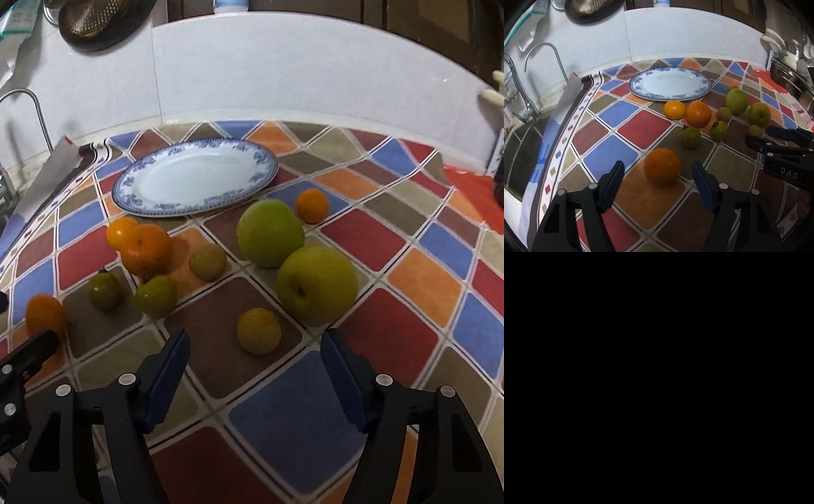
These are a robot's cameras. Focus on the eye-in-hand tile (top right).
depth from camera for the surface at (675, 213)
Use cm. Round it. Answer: 10 cm
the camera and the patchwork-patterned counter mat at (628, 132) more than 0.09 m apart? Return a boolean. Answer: true
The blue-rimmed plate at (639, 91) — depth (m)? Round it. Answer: 0.26 m
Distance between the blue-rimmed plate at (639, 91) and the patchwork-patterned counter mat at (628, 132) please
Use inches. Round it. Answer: 5 in
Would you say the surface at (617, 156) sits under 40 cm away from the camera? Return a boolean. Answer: true
